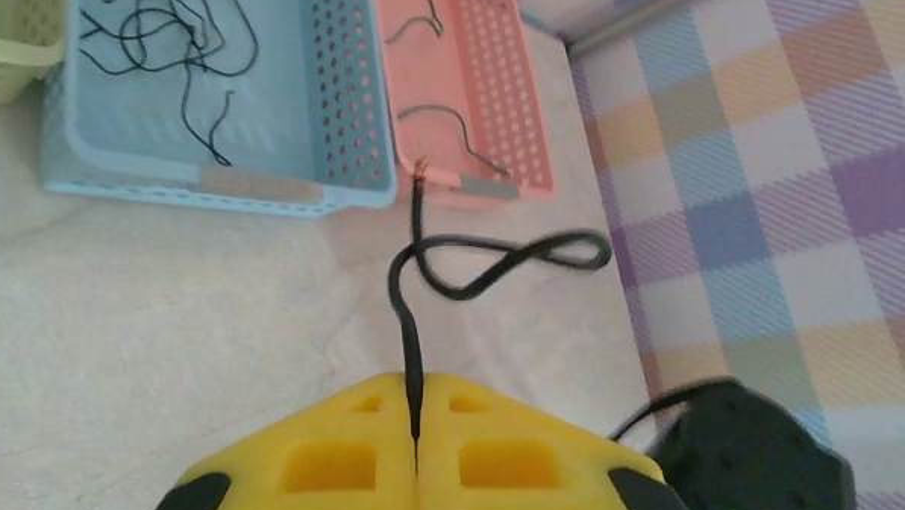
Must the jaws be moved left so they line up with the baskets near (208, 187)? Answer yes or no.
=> yes
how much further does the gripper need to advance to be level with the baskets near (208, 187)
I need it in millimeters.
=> Something like 212 millimeters.
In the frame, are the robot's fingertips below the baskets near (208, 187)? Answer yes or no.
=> Yes.
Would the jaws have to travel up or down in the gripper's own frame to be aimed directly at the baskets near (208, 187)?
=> Shift down.
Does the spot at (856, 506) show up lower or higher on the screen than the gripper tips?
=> The spot at (856, 506) is lower in the photo.
